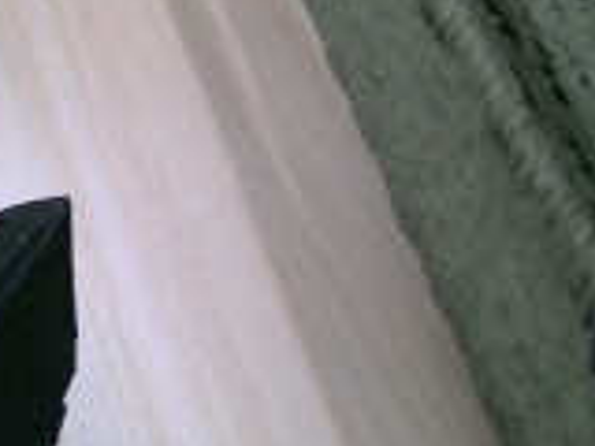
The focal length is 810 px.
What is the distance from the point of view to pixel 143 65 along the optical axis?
0.900 feet

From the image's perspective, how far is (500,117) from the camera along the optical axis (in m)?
0.249

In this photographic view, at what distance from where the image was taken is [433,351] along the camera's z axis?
0.235m

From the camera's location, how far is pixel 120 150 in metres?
0.266

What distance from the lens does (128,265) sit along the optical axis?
254 mm

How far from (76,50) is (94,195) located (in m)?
0.056

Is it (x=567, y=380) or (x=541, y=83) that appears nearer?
(x=567, y=380)

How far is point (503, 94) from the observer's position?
251 mm

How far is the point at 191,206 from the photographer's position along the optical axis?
257 mm

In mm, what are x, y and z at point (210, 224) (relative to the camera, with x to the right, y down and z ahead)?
(-28, 0, 255)

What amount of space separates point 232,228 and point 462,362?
0.080 meters

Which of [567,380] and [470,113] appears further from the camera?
[470,113]

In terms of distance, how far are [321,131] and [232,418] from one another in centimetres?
9.3

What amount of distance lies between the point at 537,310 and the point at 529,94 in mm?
67

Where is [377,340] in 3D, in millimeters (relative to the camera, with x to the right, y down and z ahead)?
(23, 34, 238)

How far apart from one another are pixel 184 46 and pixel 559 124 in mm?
125

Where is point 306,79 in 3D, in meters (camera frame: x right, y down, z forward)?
(0.003, -0.047, 0.265)

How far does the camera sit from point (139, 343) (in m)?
0.247

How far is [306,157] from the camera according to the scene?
25.7cm

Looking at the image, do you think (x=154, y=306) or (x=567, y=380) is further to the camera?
(x=154, y=306)

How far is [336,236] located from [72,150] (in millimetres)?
94
